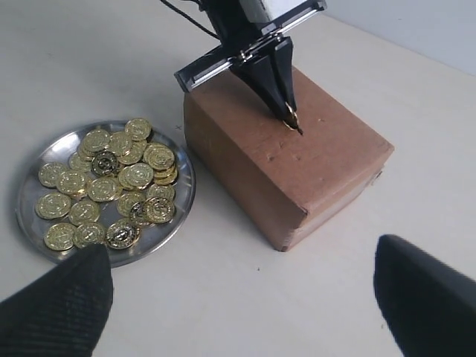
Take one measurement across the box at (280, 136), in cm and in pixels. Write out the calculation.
Physical size ≈ 16.3 cm
Edges: (224, 185), (330, 95)
Apparent size = sqrt((330 - 224)^2 + (185 - 95)^2) = 139 px
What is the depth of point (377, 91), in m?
0.591
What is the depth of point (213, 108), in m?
0.397
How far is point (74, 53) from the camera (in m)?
0.586
